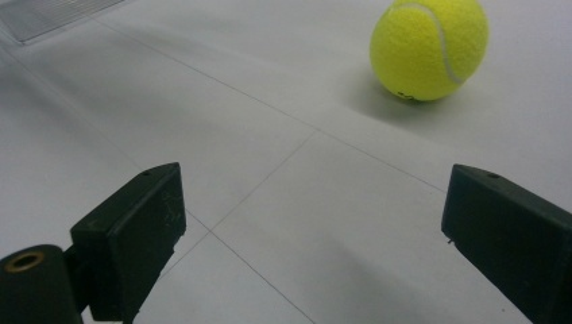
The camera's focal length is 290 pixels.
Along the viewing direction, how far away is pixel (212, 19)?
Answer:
12.5 inches
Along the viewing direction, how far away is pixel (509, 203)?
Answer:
2.5 inches
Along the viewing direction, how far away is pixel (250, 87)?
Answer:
9.1 inches
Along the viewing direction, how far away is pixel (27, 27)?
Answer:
13.3 inches
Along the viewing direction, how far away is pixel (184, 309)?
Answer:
5.0 inches
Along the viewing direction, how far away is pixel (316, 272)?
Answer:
5.3 inches
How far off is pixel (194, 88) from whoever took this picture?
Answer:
9.3 inches
